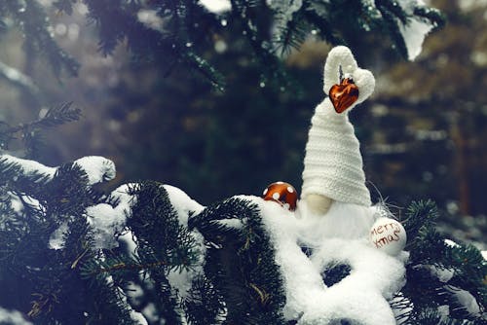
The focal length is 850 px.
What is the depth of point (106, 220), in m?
1.115
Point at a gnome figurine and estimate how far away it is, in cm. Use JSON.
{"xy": [337, 137], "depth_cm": 127.0}
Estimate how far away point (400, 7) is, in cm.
146.2
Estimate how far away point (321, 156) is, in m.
1.274
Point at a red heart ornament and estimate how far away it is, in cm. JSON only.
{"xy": [344, 94], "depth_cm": 125.7}
